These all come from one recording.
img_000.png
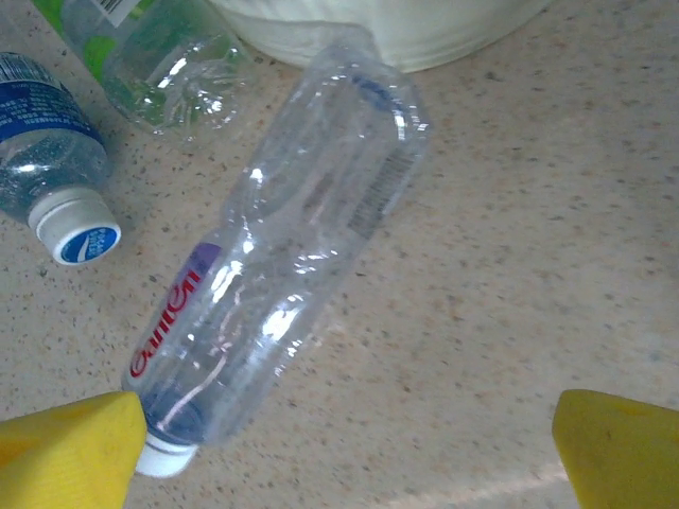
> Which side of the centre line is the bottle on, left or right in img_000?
left
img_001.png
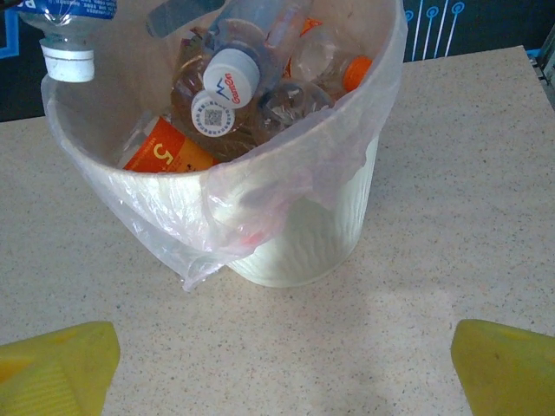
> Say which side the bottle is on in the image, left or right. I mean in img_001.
left
